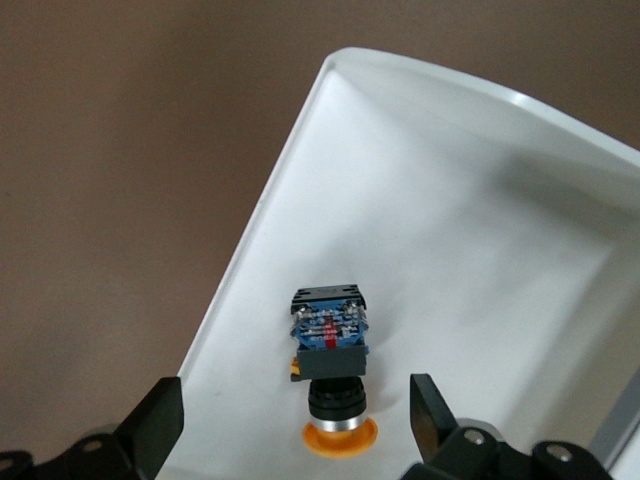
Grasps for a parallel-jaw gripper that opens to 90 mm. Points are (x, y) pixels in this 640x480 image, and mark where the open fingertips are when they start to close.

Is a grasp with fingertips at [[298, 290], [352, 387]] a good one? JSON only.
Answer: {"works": false, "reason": "finger_hits_object"}

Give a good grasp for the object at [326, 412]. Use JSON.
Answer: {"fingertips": [[274, 354], [381, 348]]}

